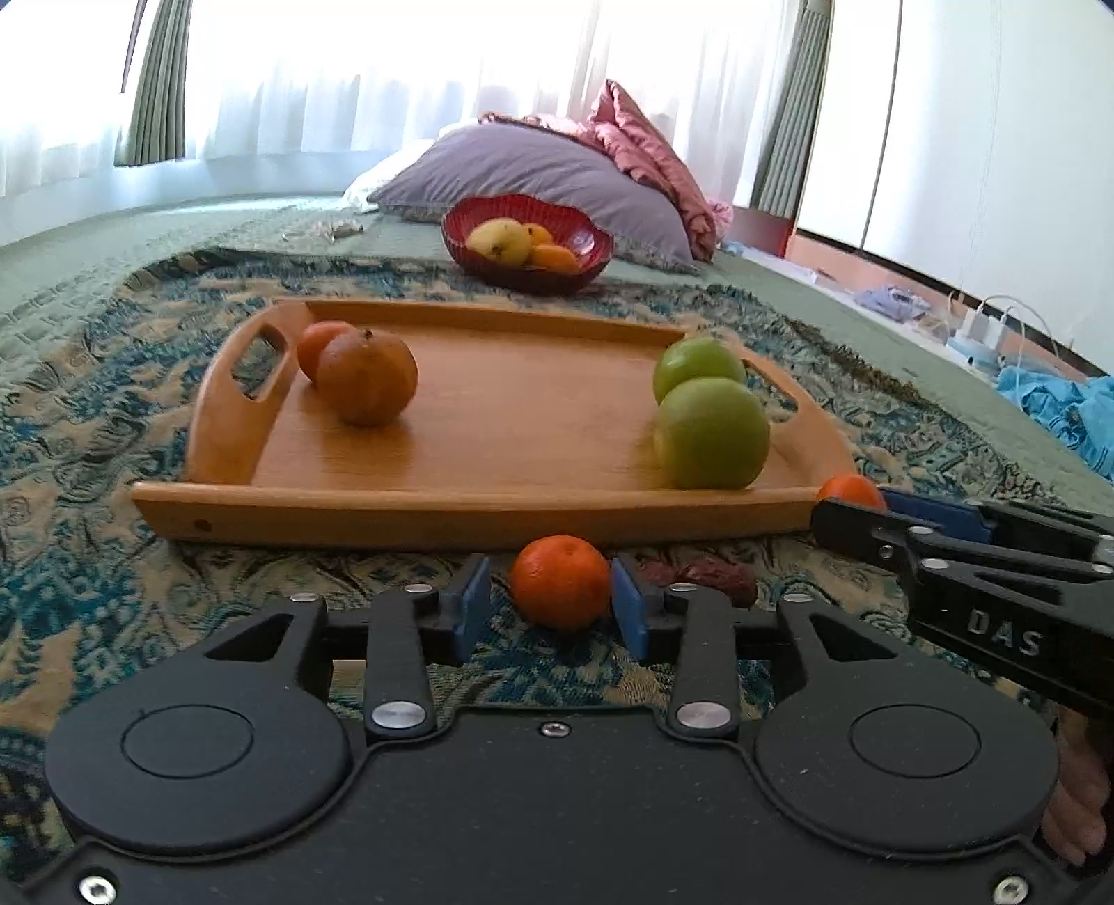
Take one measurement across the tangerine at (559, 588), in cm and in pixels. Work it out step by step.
Physical span ~ 3.2 cm
Edge pixels: (559, 534), (559, 631)
Apparent span = 631 - 534 = 97 px
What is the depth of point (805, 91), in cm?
143.8
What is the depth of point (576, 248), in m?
0.66
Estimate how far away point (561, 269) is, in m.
0.61
